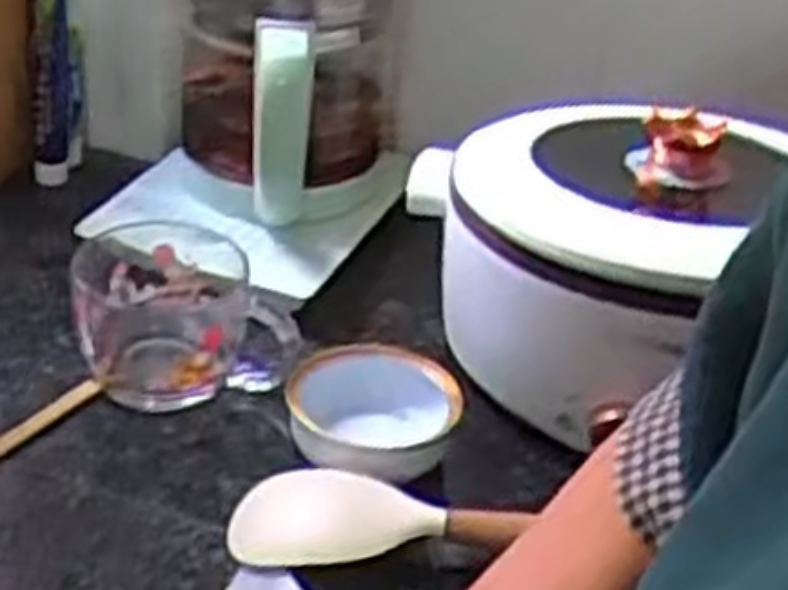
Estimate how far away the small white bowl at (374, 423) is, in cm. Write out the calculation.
Edge pixels: (285, 404), (464, 404)
Real span ~ 10.5 cm
Span in pixels = 464 - 285 = 179 px
Focal length ~ 1380 px
Distance from the camera = focal length * real span / span in pixels = 1380 * 10.5 / 179 = 80.9 cm
